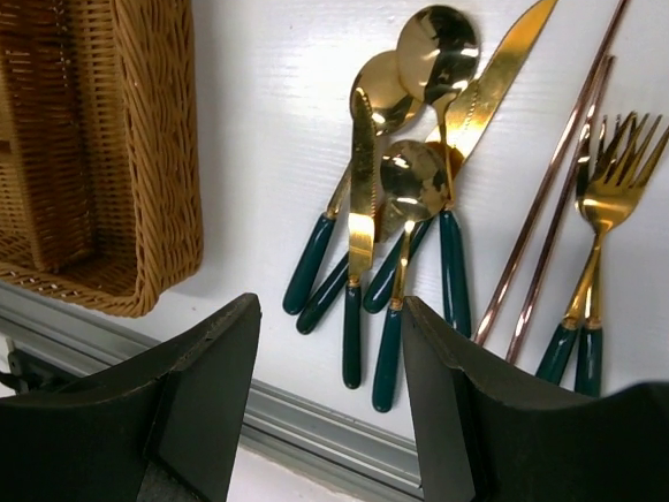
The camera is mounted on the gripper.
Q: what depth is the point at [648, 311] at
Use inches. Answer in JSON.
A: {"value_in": 8.7}
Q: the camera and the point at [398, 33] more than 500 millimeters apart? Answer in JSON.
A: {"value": false}
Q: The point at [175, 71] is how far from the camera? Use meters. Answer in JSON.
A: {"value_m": 0.289}
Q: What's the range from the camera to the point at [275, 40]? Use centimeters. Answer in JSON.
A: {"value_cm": 27.2}
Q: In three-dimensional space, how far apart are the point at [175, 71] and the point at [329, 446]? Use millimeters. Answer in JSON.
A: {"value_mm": 290}
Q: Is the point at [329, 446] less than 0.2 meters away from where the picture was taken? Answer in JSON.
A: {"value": false}
